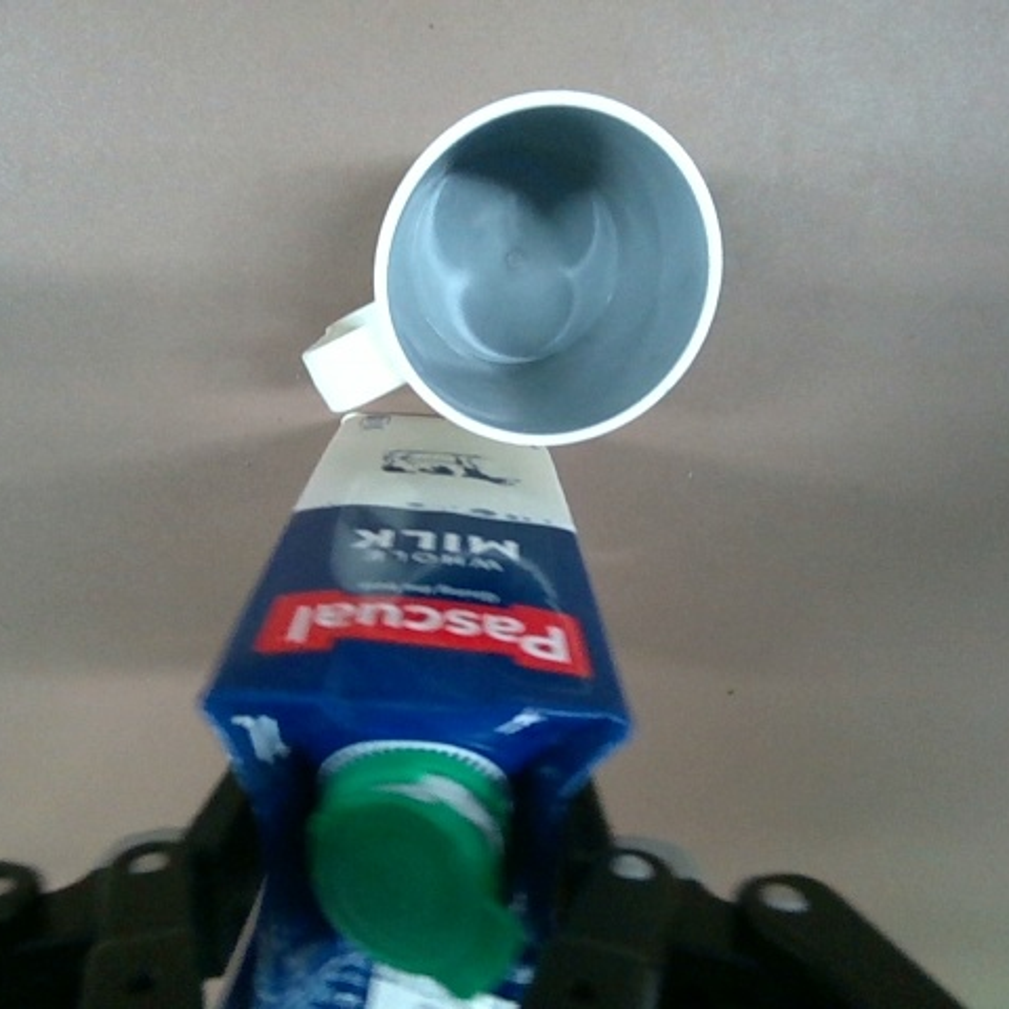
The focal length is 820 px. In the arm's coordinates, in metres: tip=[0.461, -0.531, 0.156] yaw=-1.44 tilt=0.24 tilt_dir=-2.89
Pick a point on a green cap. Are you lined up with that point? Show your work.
Green cap: at (413, 869)
Where the gripper would land: (411, 821)
Offset right in the picture ≈ 0.002 m
Offset up in the picture ≈ 0.025 m (measured parallel to the ground, though from here the point appears below the landing spot)
Picture right, in the arm's axes = (cos(yaw), sin(yaw)) = (cos(-1.44), sin(-1.44)) = (0.130, -0.991)
Picture up, in the arm's axes = (-sin(yaw), cos(yaw)) = (0.991, 0.130)
Move = offset right × picture right + offset up × picture up = 0.002 × (0.130, -0.991) + 0.025 × (0.991, 0.130) = (0.025, 0.001) m
New position = tip + move = (0.461, -0.531) + (0.025, 0.001) = (0.486, -0.530) m
Length of the move = √(0.025² + 0.001²) = 0.025 m
Lined up (within 0.02 m)? 0.025 ≥ 0.02, so no
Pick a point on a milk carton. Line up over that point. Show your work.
Milk carton: at (425, 631)
Where the gripper would land: (411, 821)
Offset right in the picture ≈ 0.004 m
Offset up in the picture ≈ 0.049 m
Picture right, in the arm's axes = (cos(yaw), sin(yaw)) = (cos(-1.44), sin(-1.44)) = (0.130, -0.991)
Picture up, in the arm's axes = (-sin(yaw), cos(yaw)) = (0.991, 0.130)
Move = offset right × picture right + offset up × picture up = 0.004 × (0.130, -0.991) + 0.049 × (0.991, 0.130) = (0.049, 0.002) m
New position = tip + move = (0.461, -0.531) + (0.049, 0.002) = (0.510, -0.529) m
Length of the move = √(0.049² + 0.002²) = 0.049 m
Lined up before moving (within 0.02 m)? 0.049 ≥ 0.02, so no
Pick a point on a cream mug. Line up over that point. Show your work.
Cream mug: at (543, 263)
Where the gripper would land: (411, 821)
Offset right in the picture ≈ 0.046 m
Offset up in the picture ≈ 0.102 m
Picture right, in the arm's axes = (cos(yaw), sin(yaw)) = (cos(-1.44), sin(-1.44)) = (0.130, -0.991)
Picture up, in the arm's axes = (-sin(yaw), cos(yaw)) = (0.991, 0.130)
Move = offset right × picture right + offset up × picture up = 0.046 × (0.130, -0.991) + 0.102 × (0.991, 0.130) = (0.107, -0.032) m
New position = tip + move = (0.461, -0.531) + (0.107, -0.032) = (0.568, -0.563) m
Length of the move = √(0.107² + (-0.032)²) = 0.112 m
Lined up before moving (within 0.02 m)? 0.112 ≥ 0.02, so no
